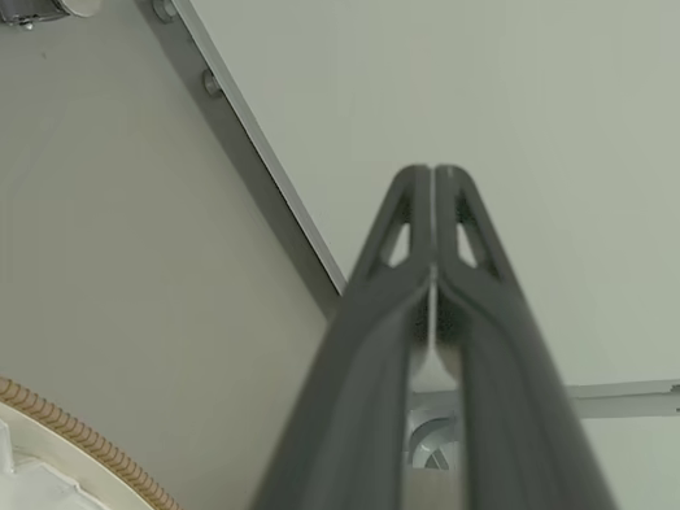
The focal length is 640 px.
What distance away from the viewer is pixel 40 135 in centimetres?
59.2

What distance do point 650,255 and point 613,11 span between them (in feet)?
1.011

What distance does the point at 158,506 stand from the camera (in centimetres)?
48.3

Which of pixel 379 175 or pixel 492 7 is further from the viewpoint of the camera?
pixel 379 175

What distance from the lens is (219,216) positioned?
796 millimetres

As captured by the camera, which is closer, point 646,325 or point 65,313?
point 65,313

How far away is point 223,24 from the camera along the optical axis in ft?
2.165

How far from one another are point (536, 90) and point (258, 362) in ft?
1.555

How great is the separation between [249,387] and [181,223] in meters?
0.220

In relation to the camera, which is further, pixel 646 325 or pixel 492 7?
pixel 646 325

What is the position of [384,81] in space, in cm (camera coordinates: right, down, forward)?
(4.8, -18.3, 65.3)

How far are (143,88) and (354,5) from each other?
0.848 feet

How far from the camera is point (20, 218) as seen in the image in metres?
0.569

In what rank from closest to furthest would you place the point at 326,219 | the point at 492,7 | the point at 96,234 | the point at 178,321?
the point at 492,7, the point at 96,234, the point at 178,321, the point at 326,219

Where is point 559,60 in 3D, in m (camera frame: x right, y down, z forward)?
(0.214, -0.187, 0.578)

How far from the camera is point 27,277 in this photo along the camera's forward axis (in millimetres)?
573

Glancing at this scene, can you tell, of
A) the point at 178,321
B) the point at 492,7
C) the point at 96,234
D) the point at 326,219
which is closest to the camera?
the point at 492,7

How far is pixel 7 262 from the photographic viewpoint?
0.558 m

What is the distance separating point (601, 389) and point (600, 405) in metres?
0.038

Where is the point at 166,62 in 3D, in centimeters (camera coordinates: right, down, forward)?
(-19.9, -22.3, 73.8)

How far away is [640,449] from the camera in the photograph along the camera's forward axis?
960 millimetres

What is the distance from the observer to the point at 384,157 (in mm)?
719

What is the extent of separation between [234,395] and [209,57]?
0.389m
